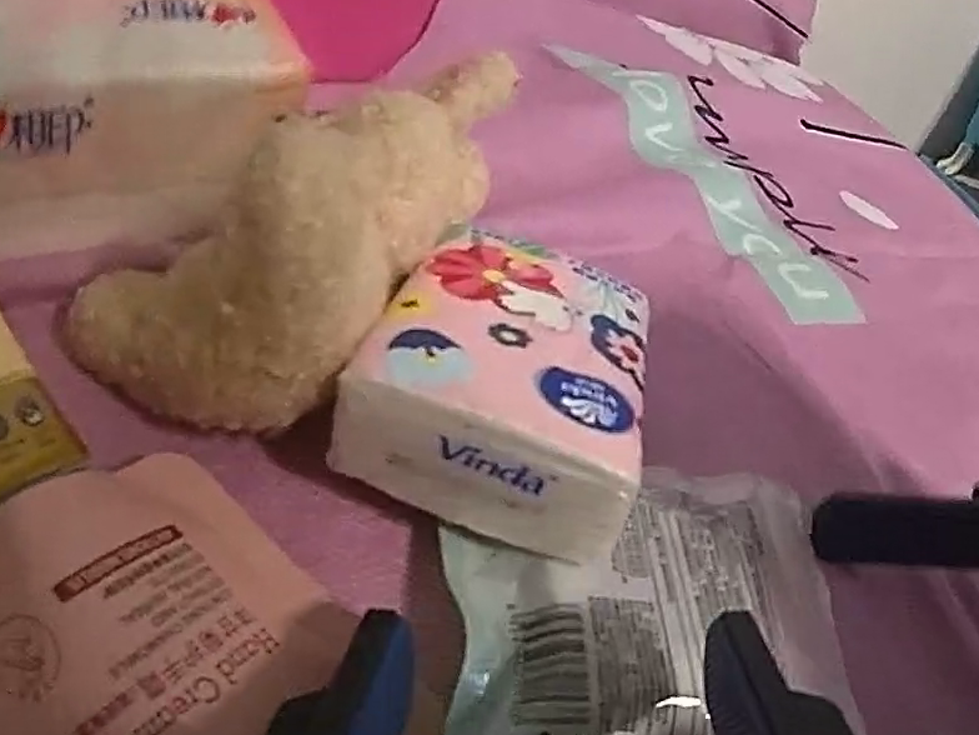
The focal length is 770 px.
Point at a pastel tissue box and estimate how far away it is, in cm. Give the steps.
Pixel: (492, 401)
Endpoints: (366, 340), (639, 437)
Span in the image = √((639 - 366)² + (437 - 340)²) = 290 px
Physical span ≈ 4.9 cm
Depth = focal length × physical span / span in the image = 770 × 4.9 / 290 = 13.0 cm
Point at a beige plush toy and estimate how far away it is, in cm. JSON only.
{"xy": [249, 328], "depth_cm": 11.0}
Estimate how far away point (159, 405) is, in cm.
12.7
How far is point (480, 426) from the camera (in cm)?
12.2
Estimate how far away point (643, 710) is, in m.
0.126
